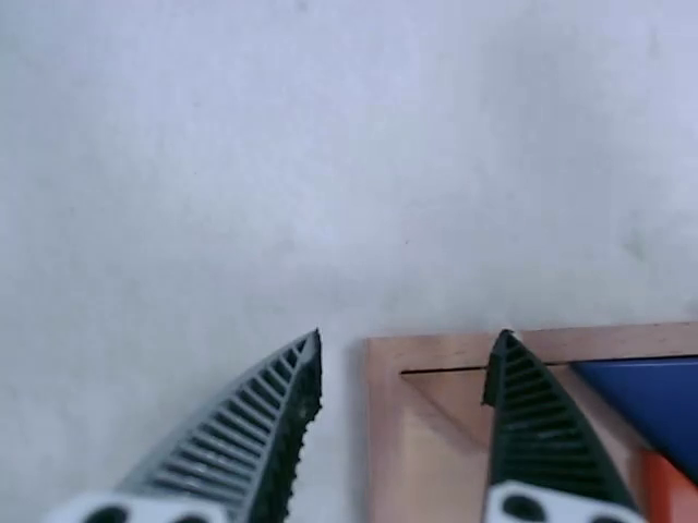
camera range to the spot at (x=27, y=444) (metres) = 0.143
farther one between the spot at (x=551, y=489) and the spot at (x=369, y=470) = spot at (x=369, y=470)
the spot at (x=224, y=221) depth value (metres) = 0.154
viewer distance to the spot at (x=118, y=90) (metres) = 0.157
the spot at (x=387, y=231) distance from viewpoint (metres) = 0.156
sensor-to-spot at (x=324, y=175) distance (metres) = 0.157
